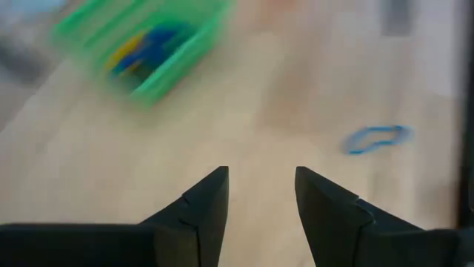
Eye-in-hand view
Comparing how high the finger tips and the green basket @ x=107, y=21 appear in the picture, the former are lower.
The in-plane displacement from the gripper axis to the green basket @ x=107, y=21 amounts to 15.5 centimeters to the left and 8.5 centimeters up.
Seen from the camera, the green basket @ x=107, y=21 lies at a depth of 26.1 centimeters.
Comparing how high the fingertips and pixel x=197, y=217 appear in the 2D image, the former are higher.
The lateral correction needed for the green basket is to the left.
